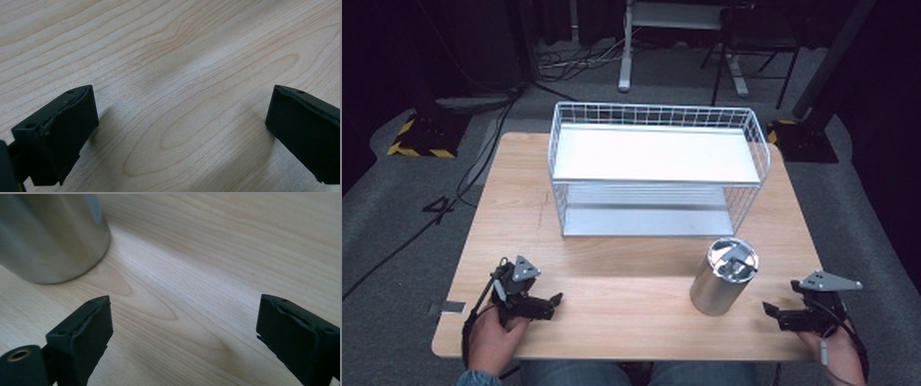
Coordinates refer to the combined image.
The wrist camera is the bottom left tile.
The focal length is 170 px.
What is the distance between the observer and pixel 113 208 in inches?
6.99

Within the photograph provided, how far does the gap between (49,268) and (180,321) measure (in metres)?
0.099

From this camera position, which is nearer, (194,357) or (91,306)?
(91,306)

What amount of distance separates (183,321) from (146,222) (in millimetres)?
104

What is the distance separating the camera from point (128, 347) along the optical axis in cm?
11.4

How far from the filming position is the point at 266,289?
5.27 inches

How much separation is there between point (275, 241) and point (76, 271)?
17.0 cm

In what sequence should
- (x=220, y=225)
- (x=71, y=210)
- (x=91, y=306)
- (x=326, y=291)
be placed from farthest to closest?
(x=220, y=225)
(x=326, y=291)
(x=71, y=210)
(x=91, y=306)

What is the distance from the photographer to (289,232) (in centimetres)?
16.1

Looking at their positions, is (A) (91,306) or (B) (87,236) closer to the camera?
(A) (91,306)

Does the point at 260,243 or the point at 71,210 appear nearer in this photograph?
the point at 71,210

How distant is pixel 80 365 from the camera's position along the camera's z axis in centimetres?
6.0

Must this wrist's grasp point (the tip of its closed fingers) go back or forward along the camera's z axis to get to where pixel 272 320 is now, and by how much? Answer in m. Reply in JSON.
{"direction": "back", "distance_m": 0.036}

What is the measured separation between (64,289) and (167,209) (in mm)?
122

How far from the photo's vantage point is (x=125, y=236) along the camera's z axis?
16.0 centimetres

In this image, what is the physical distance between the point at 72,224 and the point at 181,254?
0.083 meters

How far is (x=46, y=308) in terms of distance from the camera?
127mm

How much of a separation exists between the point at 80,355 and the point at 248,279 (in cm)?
12.5

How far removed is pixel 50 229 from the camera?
101 millimetres

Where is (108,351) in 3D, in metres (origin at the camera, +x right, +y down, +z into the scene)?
(-0.040, 0.041, 0.113)

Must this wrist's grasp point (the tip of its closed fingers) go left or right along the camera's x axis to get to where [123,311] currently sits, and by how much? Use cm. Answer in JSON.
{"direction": "left", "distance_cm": 4.2}

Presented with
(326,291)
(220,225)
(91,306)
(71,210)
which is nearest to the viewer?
(91,306)

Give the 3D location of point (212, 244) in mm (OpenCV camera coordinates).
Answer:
(38, -40, 155)

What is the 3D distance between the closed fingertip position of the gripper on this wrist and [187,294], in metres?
0.020

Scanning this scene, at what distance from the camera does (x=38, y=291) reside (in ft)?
0.438

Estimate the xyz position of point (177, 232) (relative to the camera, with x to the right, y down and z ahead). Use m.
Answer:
(0.007, -0.054, 0.162)

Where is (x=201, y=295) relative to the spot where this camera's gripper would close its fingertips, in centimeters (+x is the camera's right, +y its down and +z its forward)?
(1.5, -0.2, 1.9)
